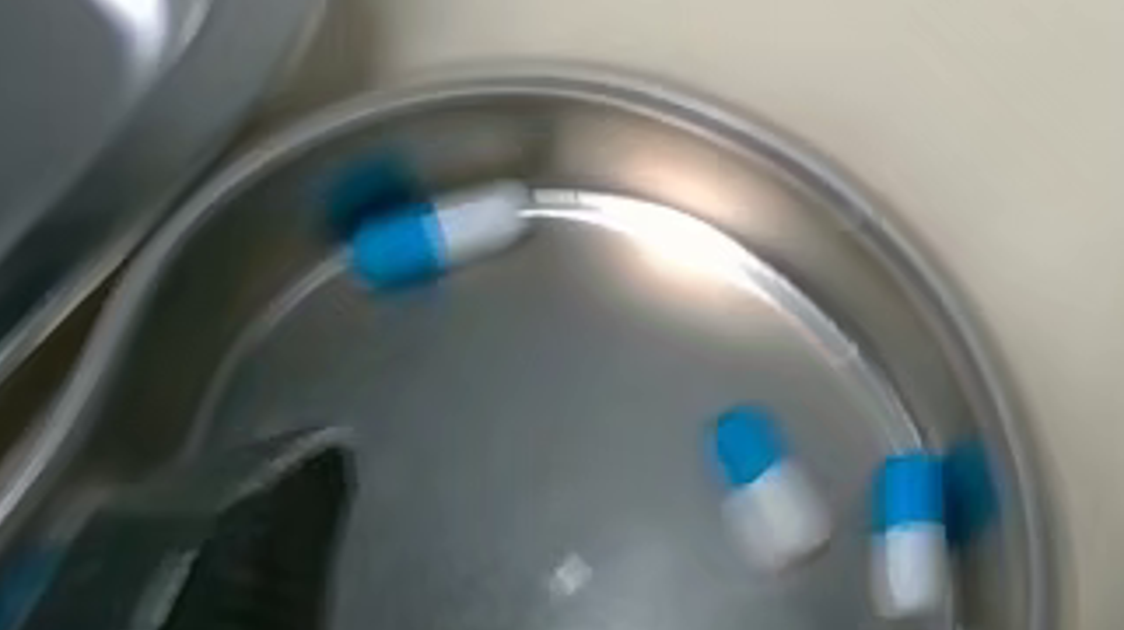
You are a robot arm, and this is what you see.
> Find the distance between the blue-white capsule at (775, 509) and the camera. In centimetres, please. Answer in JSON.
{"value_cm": 16.2}
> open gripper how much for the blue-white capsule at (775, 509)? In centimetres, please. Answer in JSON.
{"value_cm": 1.0}
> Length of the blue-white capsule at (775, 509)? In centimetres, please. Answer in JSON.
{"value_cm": 2.0}
